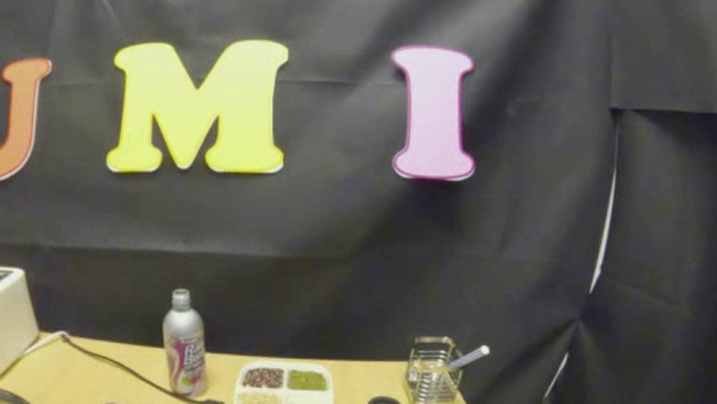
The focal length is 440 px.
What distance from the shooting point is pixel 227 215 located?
81.2 cm

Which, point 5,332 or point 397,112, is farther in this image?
point 397,112

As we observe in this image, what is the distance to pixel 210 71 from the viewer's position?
31.48 inches

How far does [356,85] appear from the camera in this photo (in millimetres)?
839

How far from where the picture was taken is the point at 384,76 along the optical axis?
2.777ft

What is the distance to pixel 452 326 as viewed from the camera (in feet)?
2.906

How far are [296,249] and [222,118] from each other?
1.077 ft

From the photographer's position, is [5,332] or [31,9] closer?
[5,332]

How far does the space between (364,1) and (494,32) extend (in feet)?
0.957

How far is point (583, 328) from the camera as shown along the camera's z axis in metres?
0.901

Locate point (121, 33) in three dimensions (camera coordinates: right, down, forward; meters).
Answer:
(-0.480, -0.434, 0.758)

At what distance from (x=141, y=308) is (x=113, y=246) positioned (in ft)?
0.534

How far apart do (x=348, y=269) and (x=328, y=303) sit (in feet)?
0.298

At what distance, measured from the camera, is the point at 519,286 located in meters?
0.895

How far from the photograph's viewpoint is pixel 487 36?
0.865m

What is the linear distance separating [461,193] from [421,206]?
3.58 inches

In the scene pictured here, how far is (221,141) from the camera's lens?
2.653 ft

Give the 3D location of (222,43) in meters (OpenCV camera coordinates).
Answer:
(-0.262, -0.380, 0.801)

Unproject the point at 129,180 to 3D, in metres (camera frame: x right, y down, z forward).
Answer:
(-0.453, -0.063, 0.776)

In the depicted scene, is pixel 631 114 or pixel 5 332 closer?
pixel 5 332

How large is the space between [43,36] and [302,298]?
903 millimetres
